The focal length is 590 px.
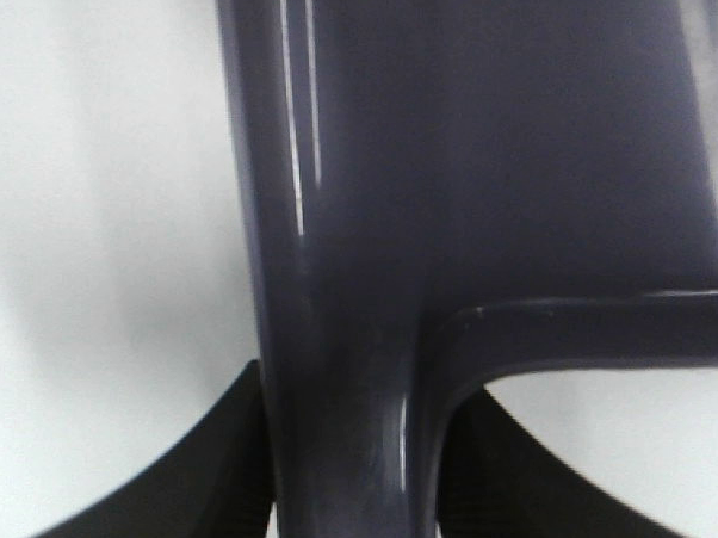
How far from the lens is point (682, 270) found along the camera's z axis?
0.416ft

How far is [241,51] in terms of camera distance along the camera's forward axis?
0.364ft

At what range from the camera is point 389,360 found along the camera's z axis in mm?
132

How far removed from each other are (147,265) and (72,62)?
4.3 centimetres

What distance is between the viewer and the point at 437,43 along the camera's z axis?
4.37 inches

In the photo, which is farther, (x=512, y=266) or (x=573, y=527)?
(x=512, y=266)

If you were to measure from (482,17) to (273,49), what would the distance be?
1.56 inches

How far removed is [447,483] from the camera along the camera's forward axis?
0.10m

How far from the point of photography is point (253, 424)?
0.09 m

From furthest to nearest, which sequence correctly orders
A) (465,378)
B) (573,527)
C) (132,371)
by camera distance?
(132,371), (465,378), (573,527)

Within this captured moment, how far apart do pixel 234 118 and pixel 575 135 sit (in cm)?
6.8

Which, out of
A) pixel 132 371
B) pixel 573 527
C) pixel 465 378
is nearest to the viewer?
pixel 573 527

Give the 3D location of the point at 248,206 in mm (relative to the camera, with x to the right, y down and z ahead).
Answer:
(-23, -13, 122)

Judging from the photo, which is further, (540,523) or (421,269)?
(421,269)

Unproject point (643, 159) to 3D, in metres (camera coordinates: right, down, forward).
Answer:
(0.057, -0.022, 0.118)

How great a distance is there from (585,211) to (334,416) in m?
0.07

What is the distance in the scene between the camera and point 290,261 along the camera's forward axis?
12.6 centimetres

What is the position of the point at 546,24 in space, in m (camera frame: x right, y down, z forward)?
(0.035, -0.046, 0.109)

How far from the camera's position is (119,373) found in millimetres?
142

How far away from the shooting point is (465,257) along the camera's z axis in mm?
126

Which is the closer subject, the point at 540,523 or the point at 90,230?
the point at 540,523

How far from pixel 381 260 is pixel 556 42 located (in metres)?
0.06

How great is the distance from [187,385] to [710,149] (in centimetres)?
12.5
